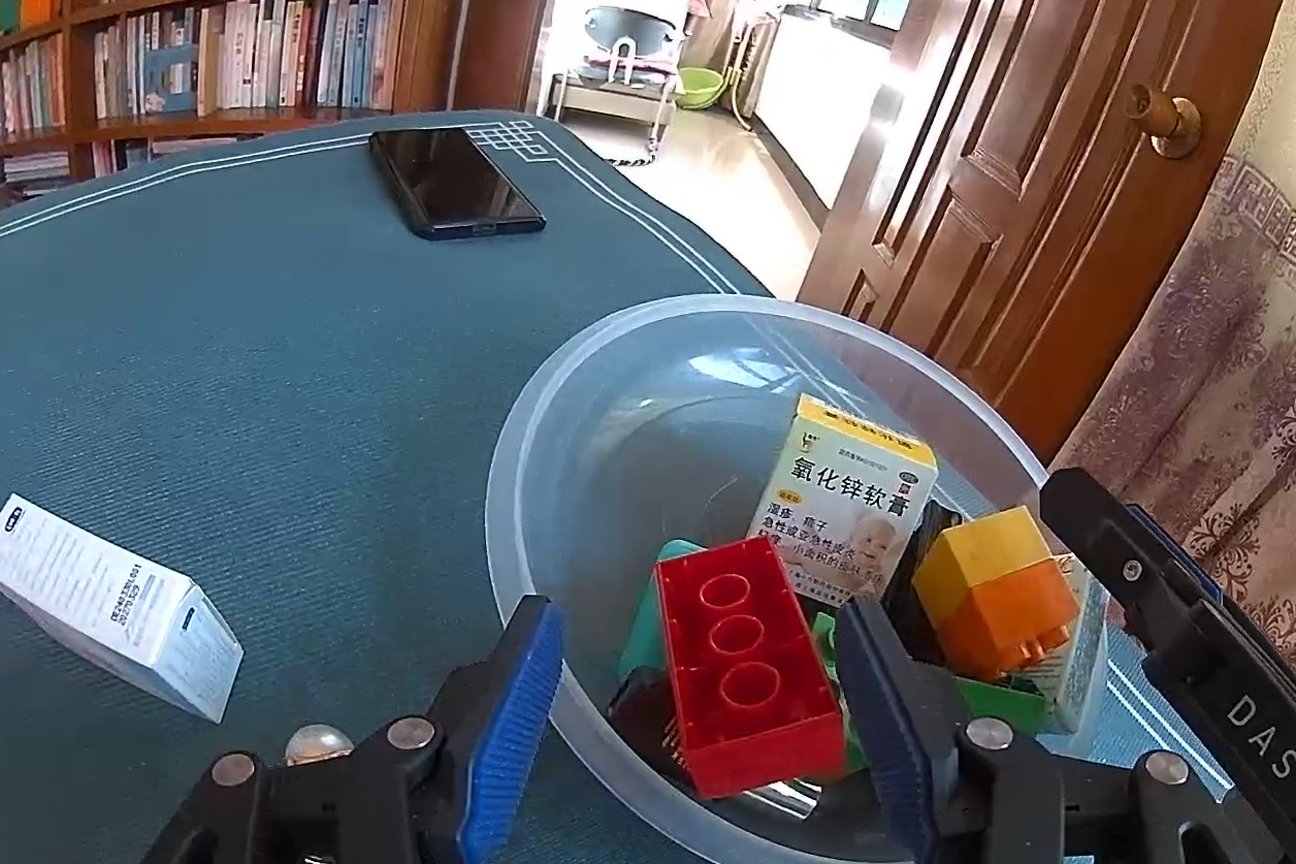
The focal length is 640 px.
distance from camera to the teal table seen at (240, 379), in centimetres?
20.3 cm.
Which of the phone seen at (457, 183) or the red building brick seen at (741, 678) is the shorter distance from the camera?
The red building brick.
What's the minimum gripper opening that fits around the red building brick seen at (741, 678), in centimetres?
3.0 cm.
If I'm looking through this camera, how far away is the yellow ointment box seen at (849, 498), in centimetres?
17.5 cm.
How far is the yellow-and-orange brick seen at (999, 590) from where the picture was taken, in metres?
0.154 m.
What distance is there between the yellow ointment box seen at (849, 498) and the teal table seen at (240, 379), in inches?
9.0 in.
